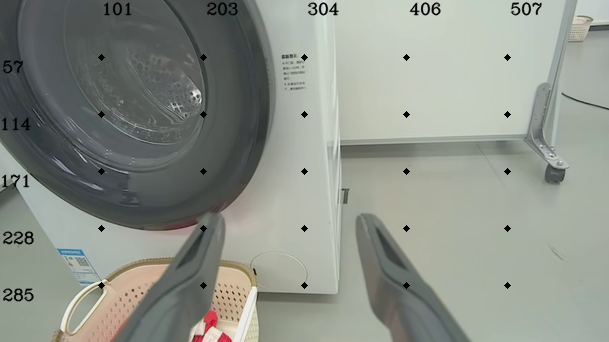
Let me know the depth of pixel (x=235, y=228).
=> Measured from the camera, pixel (x=235, y=228) is 55.5 cm away.
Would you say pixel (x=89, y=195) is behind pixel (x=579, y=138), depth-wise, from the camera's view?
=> No
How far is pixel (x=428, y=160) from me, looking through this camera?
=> From the look of it, pixel (x=428, y=160) is 111.9 cm from the camera.
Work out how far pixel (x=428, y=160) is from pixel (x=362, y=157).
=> The Euclidean distance from pixel (x=428, y=160) to pixel (x=362, y=157) measures 20.9 cm.
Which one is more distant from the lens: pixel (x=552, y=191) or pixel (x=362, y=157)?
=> When pixel (x=552, y=191) and pixel (x=362, y=157) are compared by camera distance, the farther is pixel (x=362, y=157).
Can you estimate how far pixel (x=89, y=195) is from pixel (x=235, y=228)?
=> Pixel (x=235, y=228) and pixel (x=89, y=195) are 24.1 cm apart.
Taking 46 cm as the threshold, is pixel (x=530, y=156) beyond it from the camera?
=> Yes
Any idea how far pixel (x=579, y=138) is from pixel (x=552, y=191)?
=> Pixel (x=579, y=138) and pixel (x=552, y=191) are 38.1 cm apart.
